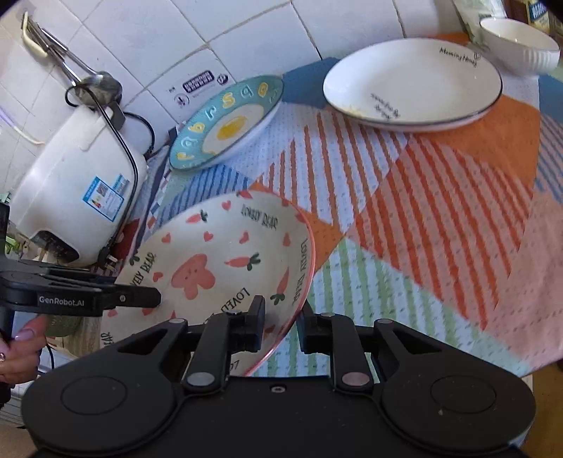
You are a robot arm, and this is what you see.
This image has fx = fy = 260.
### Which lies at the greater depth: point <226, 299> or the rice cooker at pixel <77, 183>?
My answer is the rice cooker at pixel <77, 183>.

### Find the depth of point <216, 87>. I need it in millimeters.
399 millimeters or so.

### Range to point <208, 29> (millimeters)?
It's roughly 299 millimeters from the lens.

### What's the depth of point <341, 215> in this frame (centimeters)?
Looks like 20.3 centimeters.

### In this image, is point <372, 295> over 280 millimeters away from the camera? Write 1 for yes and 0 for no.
0

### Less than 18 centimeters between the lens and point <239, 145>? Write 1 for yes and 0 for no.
0

